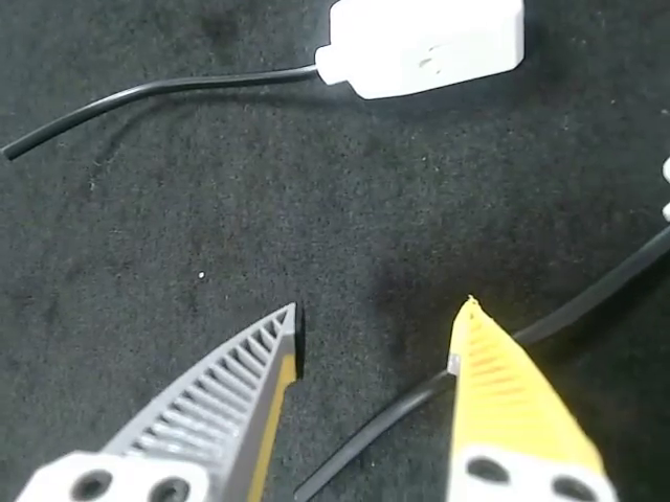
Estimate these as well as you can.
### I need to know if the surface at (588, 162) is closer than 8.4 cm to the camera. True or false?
false

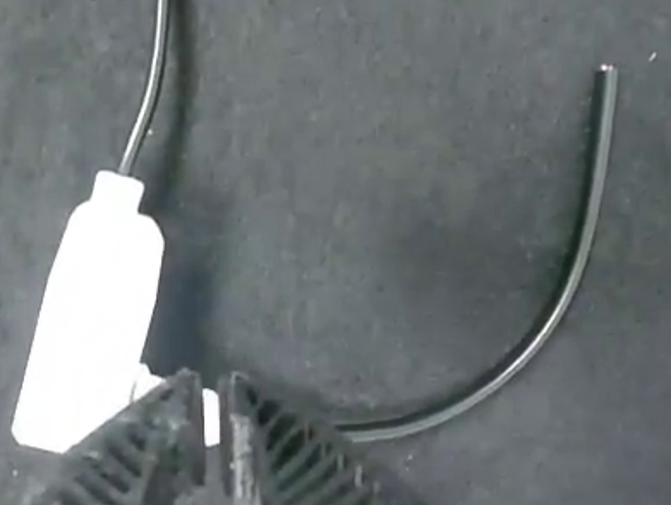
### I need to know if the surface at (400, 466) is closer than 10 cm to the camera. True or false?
false

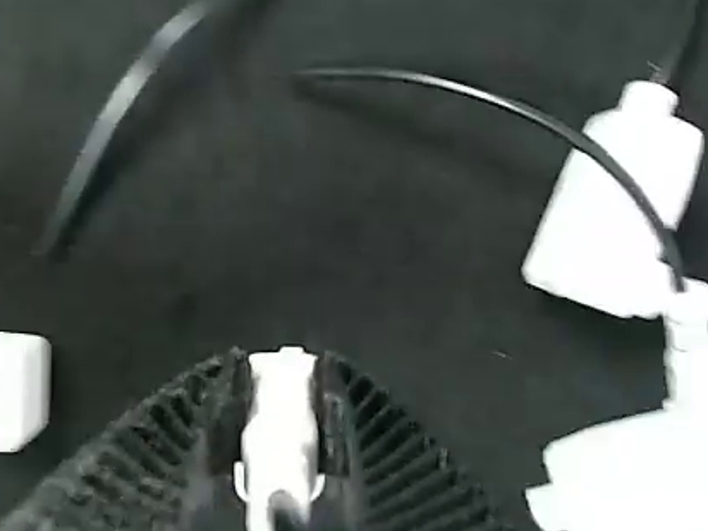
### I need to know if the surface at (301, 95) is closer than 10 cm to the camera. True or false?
false

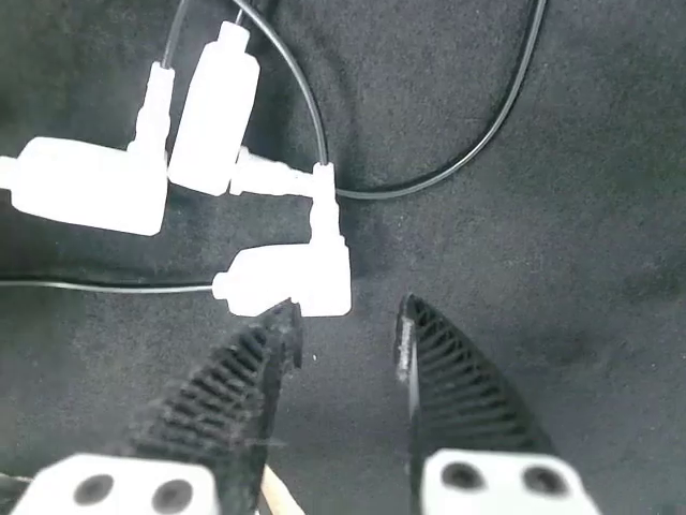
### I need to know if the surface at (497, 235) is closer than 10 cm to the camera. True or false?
false

